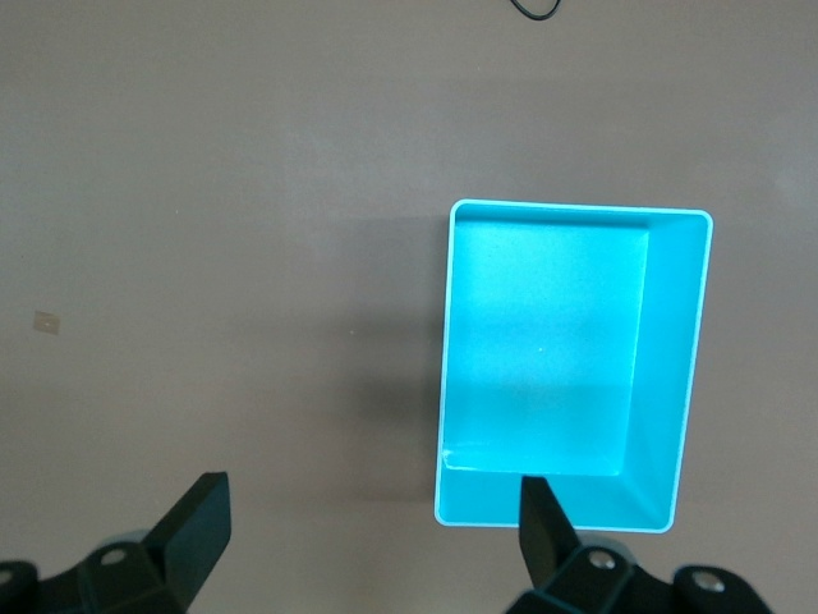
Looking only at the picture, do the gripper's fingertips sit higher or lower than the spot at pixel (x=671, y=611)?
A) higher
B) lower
A
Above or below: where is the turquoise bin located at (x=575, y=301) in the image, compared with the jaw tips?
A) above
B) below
A
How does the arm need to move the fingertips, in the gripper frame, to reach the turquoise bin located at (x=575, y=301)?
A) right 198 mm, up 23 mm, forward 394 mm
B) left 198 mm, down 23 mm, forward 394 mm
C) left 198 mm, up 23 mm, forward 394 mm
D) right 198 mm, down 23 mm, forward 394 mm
A
